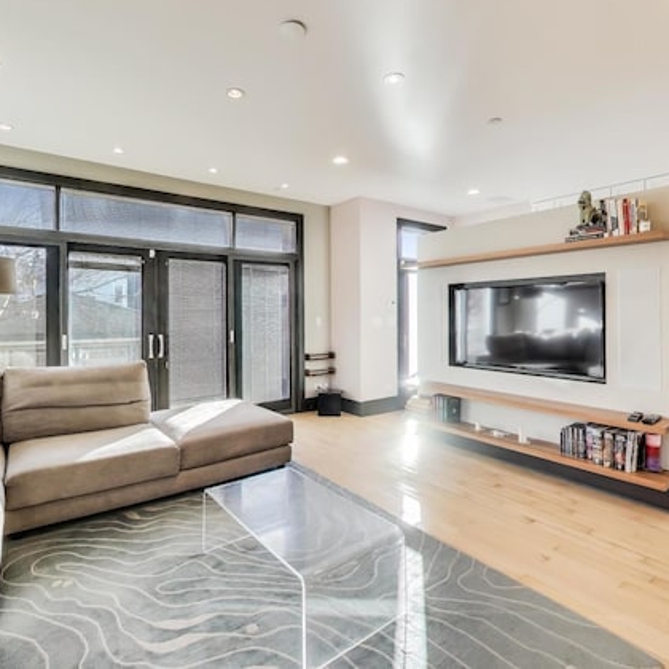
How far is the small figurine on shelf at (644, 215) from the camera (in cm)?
297.1
